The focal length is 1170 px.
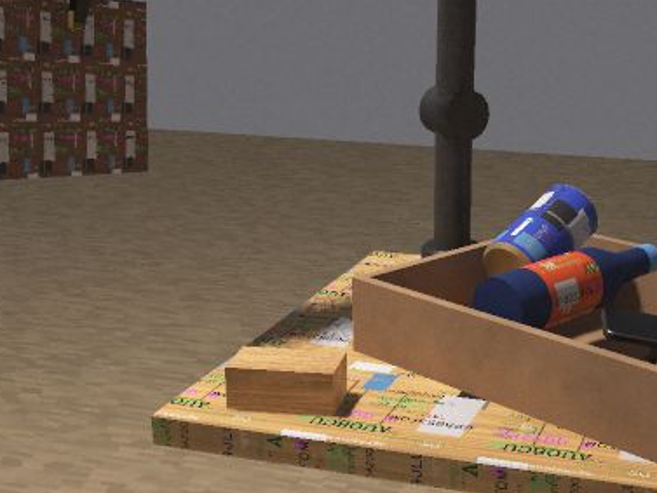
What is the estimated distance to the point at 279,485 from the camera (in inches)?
91.29

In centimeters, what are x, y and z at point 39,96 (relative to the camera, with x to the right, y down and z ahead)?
(-25.8, -13.3, 109.2)

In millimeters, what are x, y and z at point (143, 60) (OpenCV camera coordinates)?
(-182, -183, 1199)

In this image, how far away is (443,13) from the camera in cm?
130.8

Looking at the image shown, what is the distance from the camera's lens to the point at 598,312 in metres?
1.234

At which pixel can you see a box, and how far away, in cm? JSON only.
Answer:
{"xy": [27, 82], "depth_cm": 107.9}

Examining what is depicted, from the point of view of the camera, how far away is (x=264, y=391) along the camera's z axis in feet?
3.289

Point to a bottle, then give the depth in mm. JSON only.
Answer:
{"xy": [563, 284], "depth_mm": 1045}

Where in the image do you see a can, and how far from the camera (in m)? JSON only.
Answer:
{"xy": [544, 230], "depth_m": 1.158}

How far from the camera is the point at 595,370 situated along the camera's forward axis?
3.009ft

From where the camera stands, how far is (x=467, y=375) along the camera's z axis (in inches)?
40.55

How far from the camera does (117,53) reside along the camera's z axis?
1.169 m

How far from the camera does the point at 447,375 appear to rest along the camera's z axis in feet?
3.447
